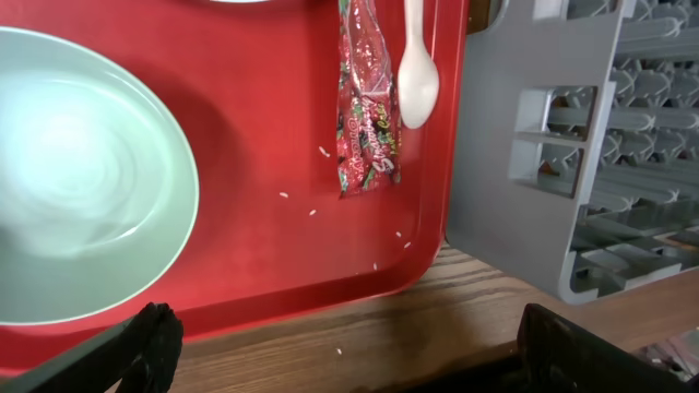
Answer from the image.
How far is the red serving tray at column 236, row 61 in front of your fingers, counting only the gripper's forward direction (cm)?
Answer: 13.7
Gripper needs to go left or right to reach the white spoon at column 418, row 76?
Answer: right
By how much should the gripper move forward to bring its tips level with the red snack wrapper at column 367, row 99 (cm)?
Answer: 15.5
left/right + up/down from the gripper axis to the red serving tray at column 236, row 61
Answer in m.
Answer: left: 0.062 / up: 0.054
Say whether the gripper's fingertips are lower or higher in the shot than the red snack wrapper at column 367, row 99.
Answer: lower
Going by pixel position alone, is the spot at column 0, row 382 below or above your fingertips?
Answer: below
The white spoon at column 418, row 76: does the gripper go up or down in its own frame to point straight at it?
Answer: up
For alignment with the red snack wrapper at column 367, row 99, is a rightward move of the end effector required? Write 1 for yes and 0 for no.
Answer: 1
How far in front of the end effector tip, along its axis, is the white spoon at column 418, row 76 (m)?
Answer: 0.174
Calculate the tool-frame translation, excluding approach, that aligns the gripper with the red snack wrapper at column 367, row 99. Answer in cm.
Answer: right: 1.1 / up: 3.0
